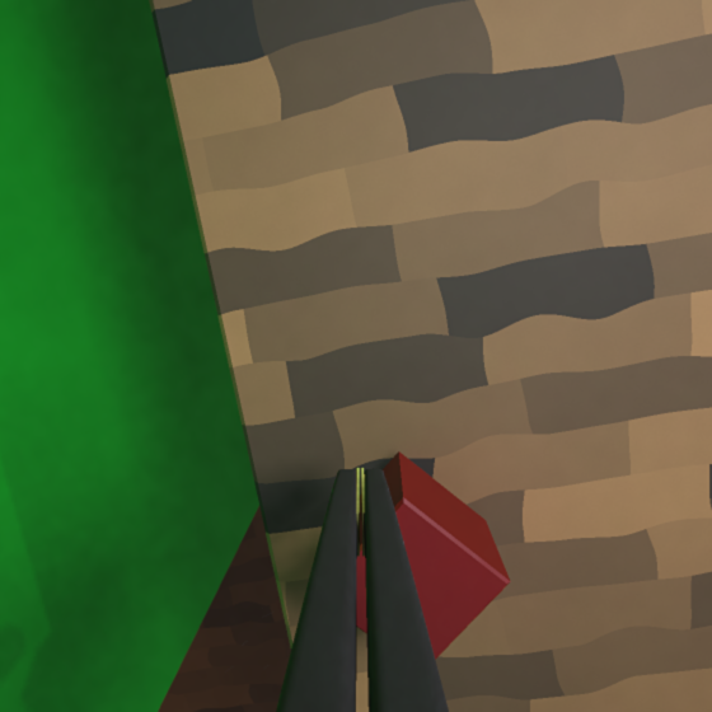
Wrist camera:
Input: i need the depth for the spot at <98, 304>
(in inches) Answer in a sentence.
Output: In this image, the depth of the spot at <98, 304> is roughly 19.5 inches.
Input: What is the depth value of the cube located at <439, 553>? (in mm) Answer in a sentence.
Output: Looking through the camera, the cube located at <439, 553> is about 178 millimeters away.
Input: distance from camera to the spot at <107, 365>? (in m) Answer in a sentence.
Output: In camera coordinates, the spot at <107, 365> has a depth of 0.494 meters.
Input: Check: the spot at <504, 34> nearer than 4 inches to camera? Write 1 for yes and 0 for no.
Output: 0
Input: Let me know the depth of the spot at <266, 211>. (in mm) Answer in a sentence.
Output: The spot at <266, 211> is at a depth of 206 millimeters.
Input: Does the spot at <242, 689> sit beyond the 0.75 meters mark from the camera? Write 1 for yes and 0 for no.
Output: 1
